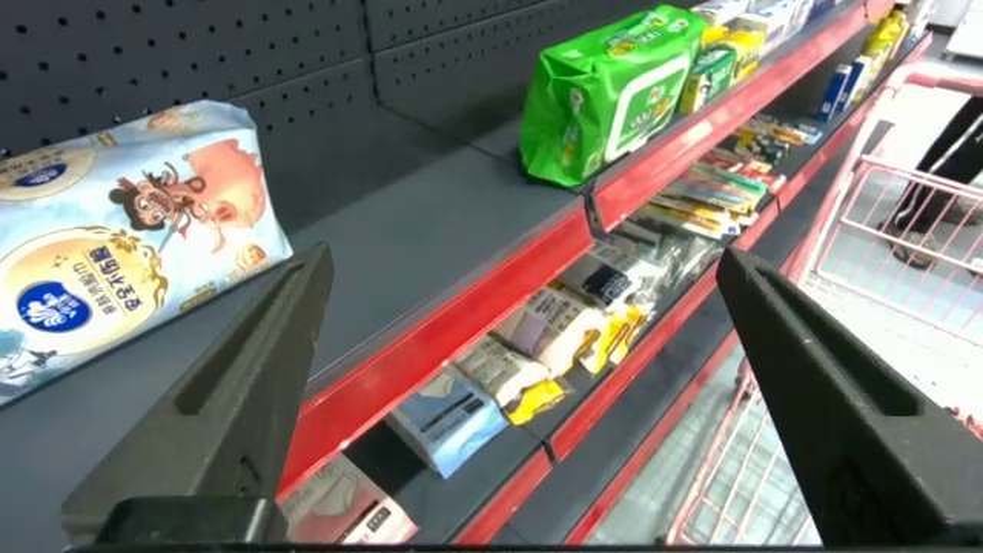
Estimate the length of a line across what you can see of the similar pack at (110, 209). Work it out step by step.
Actual size ~ 12.3 cm
Edge pixels: (87, 135), (147, 329)
Size in the image = sqrt((147 - 87)**2 + (329 - 135)**2) = 203 px
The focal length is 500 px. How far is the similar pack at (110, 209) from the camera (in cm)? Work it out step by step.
Distance from the camera = focal length * actual size / size in the image = 500 * 12.3 / 203 = 30.3 cm
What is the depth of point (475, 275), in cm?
36.0
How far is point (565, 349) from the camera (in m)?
0.769
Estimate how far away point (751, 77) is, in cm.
62.7
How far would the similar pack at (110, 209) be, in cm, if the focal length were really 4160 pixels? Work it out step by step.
Distance from the camera = focal length * actual size / size in the image = 4160 * 12.3 / 203 = 252.1 cm
